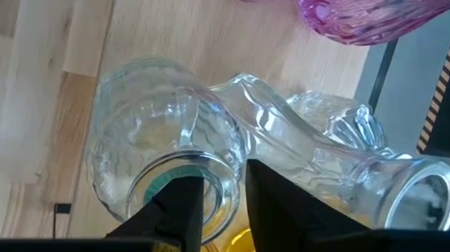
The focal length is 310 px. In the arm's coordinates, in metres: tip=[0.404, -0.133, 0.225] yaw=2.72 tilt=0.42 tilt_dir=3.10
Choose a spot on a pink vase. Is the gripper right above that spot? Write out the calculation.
Pink vase: at (365, 8)
Where the gripper would land: (119, 96)
Offset right in the picture: about 0.100 m
Offset up in the picture: about 0.066 m
Picture right, in the arm's axes = (cos(yaw), sin(yaw)) = (cos(2.72), sin(2.72)) = (-0.912, 0.409)
Picture up, in the arm's axes = (-sin(yaw), cos(yaw)) = (-0.409, -0.912)
Move = offset right * picture right + offset up * picture up = 0.100 * (-0.912, 0.409) + 0.066 * (-0.409, -0.912) = (-0.118, -0.019) m
New position = tip + move = (0.404, -0.133) + (-0.118, -0.019) = (0.286, -0.152) m
Length of the move = sqrt((-0.118)^2 + (-0.019)^2) = 0.120 m
Lined up (within 0.02 m)? 0.120 >= 0.02, so no
